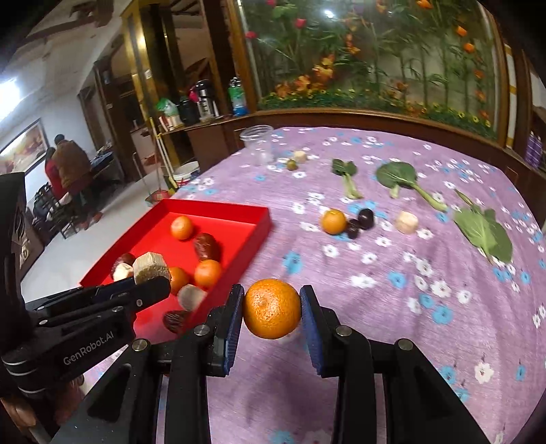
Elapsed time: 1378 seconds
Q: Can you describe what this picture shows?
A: Black gripper fingers hold a piece of round citrus fruit over a table with a red box of produce, while other fruit and some green leafy items lie nearby.
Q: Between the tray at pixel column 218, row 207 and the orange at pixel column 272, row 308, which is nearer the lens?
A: the orange
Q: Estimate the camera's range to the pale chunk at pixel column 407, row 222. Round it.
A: 23 centimetres
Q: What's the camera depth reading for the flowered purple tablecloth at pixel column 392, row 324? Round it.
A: 16 centimetres
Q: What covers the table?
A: A purple flowered tablecloth
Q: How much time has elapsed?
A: 1378 seconds have elapsed.
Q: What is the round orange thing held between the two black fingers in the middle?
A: An orange or tangerine
